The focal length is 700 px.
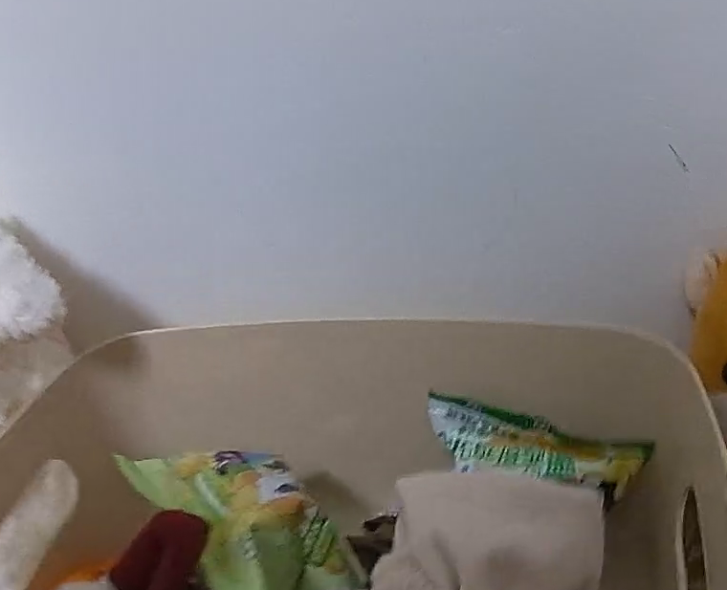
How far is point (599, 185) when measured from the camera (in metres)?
0.313

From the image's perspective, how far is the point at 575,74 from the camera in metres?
0.292

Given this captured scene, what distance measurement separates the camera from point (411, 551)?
0.682ft

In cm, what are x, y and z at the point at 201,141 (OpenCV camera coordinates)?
(-7.8, -7.8, 33.9)

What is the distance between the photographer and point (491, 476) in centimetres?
21.6

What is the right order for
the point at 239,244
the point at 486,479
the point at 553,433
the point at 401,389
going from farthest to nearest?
the point at 239,244
the point at 401,389
the point at 553,433
the point at 486,479

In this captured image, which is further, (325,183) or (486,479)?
(325,183)

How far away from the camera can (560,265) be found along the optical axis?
33.6 centimetres

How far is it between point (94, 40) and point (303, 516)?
249mm

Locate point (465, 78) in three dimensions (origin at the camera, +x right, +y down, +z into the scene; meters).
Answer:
(0.042, -0.097, 0.303)

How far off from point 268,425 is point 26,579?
145 mm

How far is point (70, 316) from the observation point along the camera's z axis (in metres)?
0.405

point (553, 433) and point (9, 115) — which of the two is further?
point (9, 115)

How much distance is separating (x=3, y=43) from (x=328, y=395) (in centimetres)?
25.6

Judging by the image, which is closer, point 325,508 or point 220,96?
point 220,96

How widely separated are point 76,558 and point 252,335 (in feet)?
0.476

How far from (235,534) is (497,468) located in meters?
0.113

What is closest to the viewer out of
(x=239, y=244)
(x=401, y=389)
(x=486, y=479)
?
(x=486, y=479)

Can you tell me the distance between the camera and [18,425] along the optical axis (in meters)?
0.306

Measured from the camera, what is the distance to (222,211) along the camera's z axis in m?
0.356

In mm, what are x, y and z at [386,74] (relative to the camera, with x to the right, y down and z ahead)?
(9, -99, 309)

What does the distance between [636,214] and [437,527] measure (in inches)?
7.35

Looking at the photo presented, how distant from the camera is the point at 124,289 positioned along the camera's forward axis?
39.0 cm
